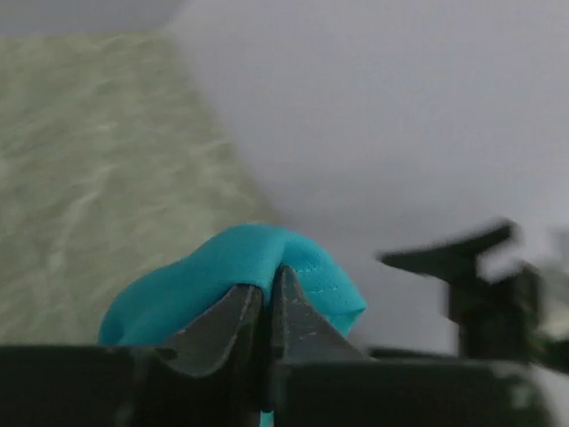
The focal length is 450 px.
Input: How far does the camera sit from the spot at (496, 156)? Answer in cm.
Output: 61.9
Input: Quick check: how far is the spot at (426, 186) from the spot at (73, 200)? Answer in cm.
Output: 49.0
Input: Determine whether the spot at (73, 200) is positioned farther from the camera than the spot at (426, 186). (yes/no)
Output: No
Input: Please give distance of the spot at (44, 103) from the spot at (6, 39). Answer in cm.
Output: 9.1
